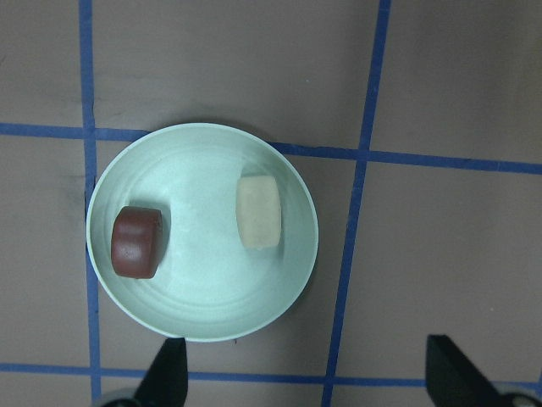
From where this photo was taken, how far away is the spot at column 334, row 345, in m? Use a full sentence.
The camera depth at the spot at column 334, row 345 is 0.406 metres.

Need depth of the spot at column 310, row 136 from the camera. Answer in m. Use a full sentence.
The spot at column 310, row 136 is at a depth of 0.349 metres.

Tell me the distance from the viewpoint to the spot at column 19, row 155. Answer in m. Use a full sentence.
From where the picture was taken, the spot at column 19, row 155 is about 0.338 metres away.

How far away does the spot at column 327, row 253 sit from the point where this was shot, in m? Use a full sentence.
The depth of the spot at column 327, row 253 is 0.379 metres.

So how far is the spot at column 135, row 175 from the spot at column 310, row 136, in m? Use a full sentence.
In the real scene, the spot at column 135, row 175 and the spot at column 310, row 136 are separated by 0.157 metres, point to point.

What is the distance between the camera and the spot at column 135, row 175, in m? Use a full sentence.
In camera coordinates, the spot at column 135, row 175 has a depth of 0.341 metres.

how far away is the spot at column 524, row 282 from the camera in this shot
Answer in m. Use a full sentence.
The photo places the spot at column 524, row 282 at a depth of 0.401 metres.

